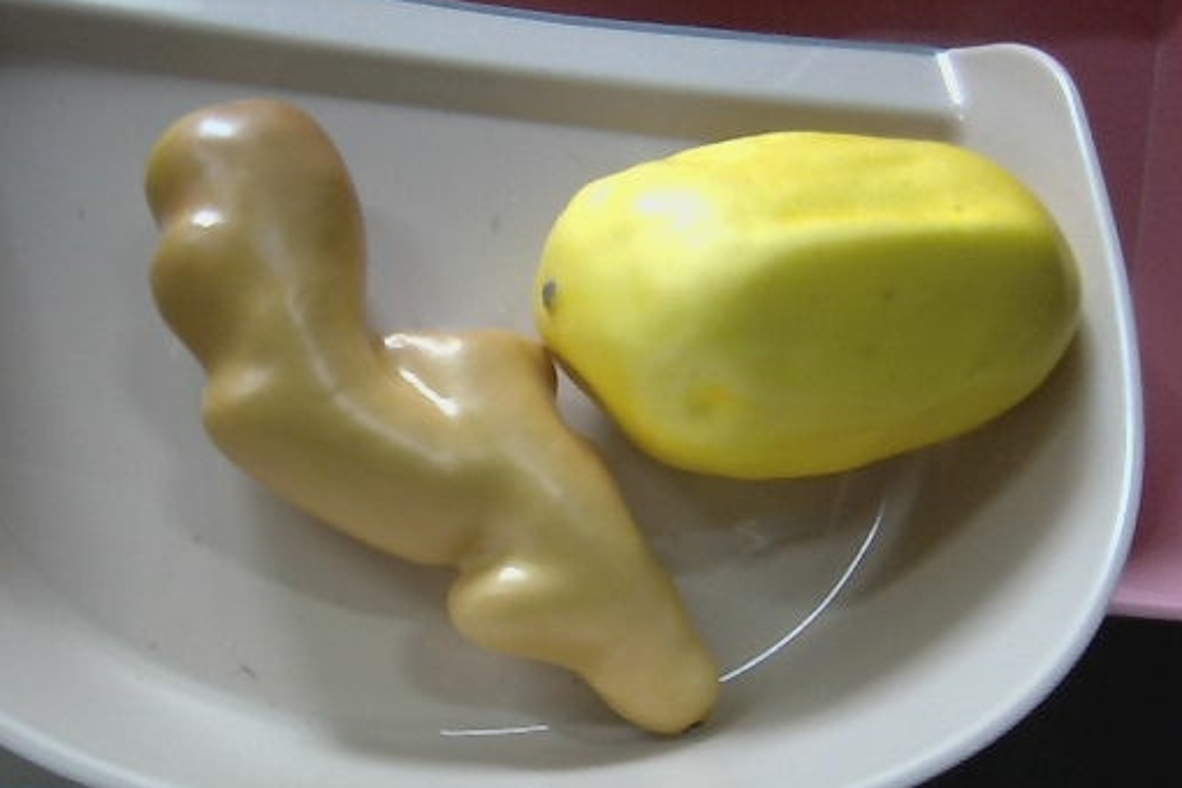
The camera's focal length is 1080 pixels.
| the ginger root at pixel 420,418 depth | 181 millimetres |
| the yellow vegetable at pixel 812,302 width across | 62 millimetres |
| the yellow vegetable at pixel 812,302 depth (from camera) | 179 millimetres |
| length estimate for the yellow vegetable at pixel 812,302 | 93 millimetres |
